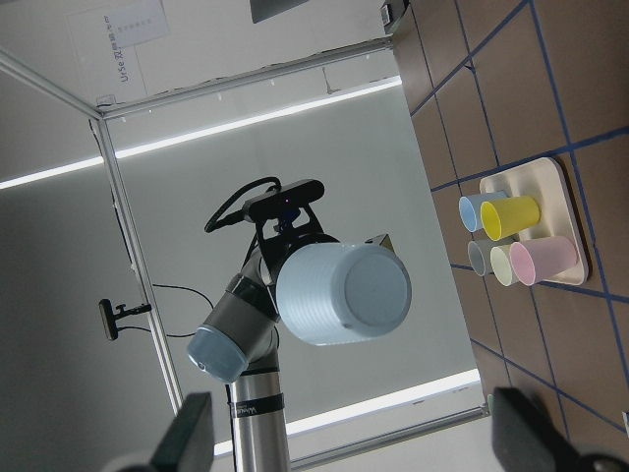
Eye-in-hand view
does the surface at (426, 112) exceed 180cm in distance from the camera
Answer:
No.
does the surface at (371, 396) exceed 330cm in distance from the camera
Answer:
No.
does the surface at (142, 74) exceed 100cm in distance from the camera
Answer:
Yes.
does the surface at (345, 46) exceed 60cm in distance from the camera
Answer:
Yes.
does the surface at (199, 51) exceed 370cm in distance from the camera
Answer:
No.
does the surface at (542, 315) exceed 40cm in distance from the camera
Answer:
Yes.
